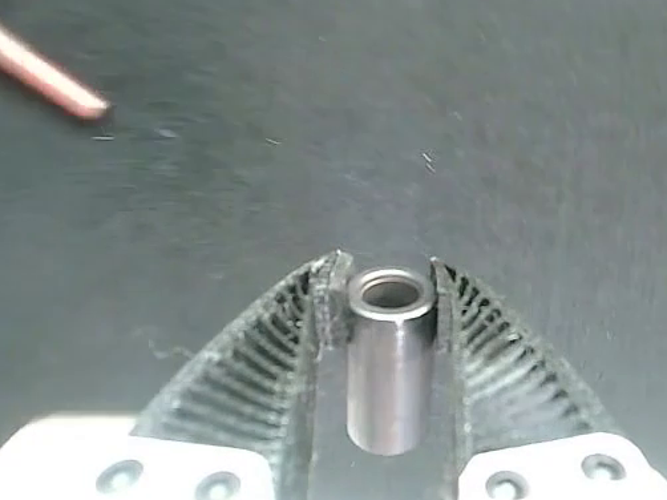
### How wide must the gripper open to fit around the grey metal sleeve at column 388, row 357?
0.017 meters

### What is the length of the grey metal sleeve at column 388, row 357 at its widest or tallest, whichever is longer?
0.039 meters

